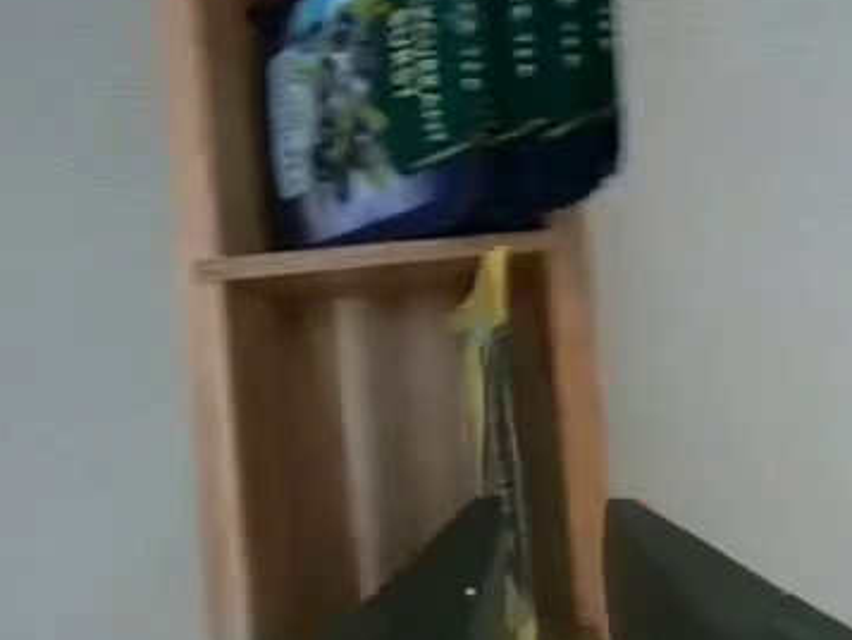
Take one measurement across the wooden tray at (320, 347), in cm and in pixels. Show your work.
Physical size ~ 7.8 cm
Edge pixels: (189, 347), (591, 313)
Size in the image = sqrt((591 - 189)**2 + (347 - 313)**2) = 403 px
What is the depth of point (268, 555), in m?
0.160
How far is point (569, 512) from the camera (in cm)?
15.1
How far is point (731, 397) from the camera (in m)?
0.200
